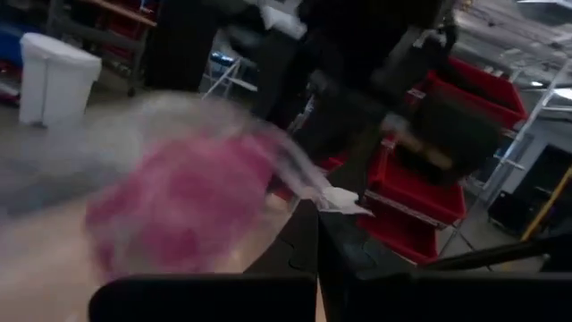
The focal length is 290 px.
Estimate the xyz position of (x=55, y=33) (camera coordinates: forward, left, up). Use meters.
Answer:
(2.612, 2.119, 1.185)

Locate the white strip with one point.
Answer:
[344,201]

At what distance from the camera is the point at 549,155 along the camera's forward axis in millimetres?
4442

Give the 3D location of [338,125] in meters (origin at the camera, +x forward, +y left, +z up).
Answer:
(0.157, -0.027, 0.021)

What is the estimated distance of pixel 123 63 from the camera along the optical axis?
12.588 feet

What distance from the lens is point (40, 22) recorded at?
2758 mm

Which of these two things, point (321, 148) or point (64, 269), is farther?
point (64, 269)

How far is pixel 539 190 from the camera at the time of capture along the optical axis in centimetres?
448.9

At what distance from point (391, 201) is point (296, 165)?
1805 mm

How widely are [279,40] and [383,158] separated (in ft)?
6.583

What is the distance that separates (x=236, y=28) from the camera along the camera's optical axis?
0.620ft

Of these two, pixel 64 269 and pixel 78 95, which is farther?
pixel 78 95

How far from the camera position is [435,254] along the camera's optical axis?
5.847 feet

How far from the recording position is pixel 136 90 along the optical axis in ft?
12.797

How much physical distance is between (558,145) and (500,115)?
397.5cm

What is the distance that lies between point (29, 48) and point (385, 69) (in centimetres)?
256.5

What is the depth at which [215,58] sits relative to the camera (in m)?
4.809

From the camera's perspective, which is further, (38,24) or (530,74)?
(530,74)
